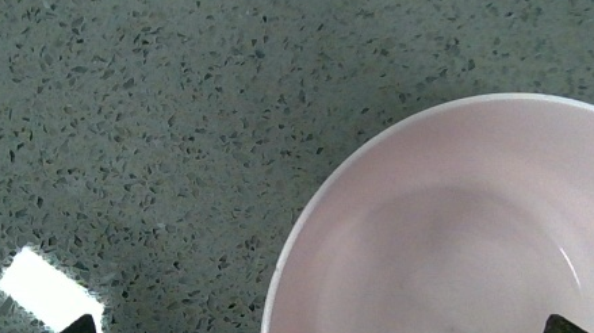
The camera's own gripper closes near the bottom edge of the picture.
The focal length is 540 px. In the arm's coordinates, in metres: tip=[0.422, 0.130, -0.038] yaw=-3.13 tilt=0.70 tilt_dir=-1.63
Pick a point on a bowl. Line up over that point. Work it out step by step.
Bowl: at (498, 211)
Where the gripper would land: (280, 320)
Error right in the picture ≈ 0.062 m
Error up in the picture ≈ 0.032 m
Picture right, in the arm's axes = (cos(yaw), sin(yaw)) = (cos(-3.13), sin(-3.13)) = (-1.000, -0.012)
Picture up, in the arm's axes = (-sin(yaw), cos(yaw)) = (0.012, -1.000)
Move = error right · picture right + error up · picture up = 0.062 · (-1.000, -0.012) + 0.032 · (0.012, -1.000) = (-0.062, -0.033) m
New position = tip + move = (0.422, 0.130) + (-0.062, -0.033) = (0.360, 0.097) m
Distance to move = √((-0.062)² + (-0.033)²) = 0.070 m
Already lined up (within 0.02 m)? 0.070 ≥ 0.02, so no
